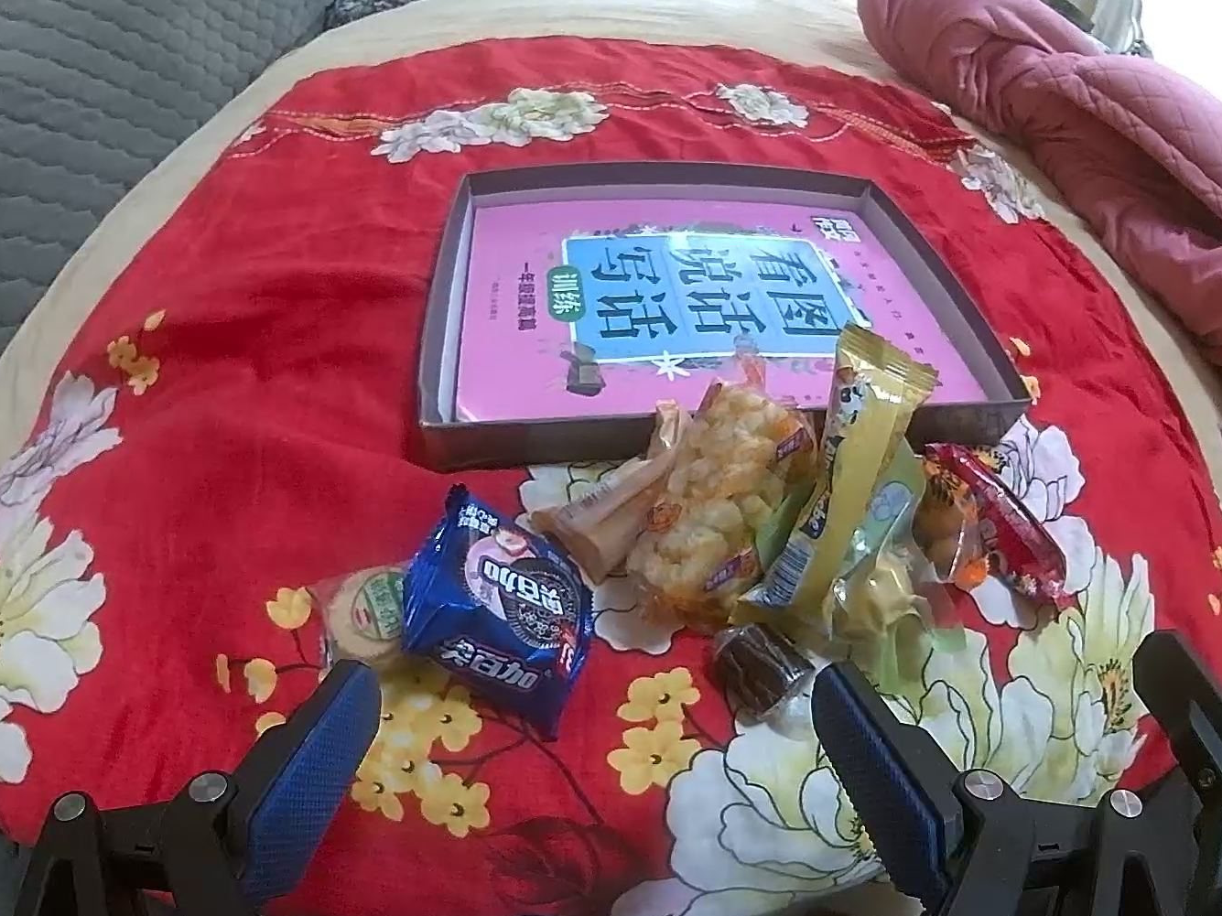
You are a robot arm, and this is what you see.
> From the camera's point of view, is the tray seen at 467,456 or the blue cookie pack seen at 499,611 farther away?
tray
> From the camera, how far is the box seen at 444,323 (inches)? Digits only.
10.3
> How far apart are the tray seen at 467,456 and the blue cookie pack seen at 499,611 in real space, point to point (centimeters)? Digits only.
8.4
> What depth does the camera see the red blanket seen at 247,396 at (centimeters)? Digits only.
26.0
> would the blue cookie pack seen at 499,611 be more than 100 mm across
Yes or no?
No
